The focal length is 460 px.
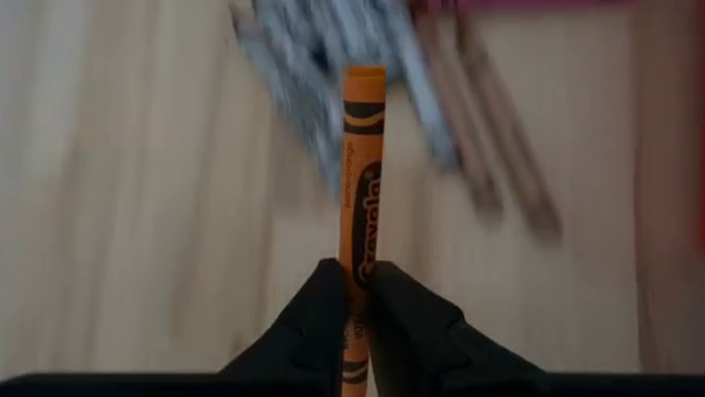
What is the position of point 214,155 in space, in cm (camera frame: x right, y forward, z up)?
(-5.8, 18.7, 1.8)

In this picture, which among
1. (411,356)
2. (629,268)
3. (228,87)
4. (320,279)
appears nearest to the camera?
(411,356)

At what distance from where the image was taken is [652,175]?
0.173 metres

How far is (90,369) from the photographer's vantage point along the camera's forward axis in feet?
0.572

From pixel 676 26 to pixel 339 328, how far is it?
0.622 ft

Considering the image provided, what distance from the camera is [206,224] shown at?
0.182 m

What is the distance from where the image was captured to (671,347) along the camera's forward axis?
162 mm

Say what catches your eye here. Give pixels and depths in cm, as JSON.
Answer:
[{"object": "orange crayon", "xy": [359, 213], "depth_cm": 9.7}]

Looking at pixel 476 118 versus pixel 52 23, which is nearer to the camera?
pixel 476 118

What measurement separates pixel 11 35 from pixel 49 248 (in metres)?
0.107

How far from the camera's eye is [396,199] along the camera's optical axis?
17.9cm

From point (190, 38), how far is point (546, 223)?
0.166m

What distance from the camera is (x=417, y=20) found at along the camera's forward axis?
0.187 meters

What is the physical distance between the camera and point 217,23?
0.198m

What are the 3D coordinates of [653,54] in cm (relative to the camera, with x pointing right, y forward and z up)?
(11.5, 18.2, 5.5)

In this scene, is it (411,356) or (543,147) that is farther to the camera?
(543,147)

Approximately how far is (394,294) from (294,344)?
27 millimetres

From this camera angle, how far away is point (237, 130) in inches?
7.42
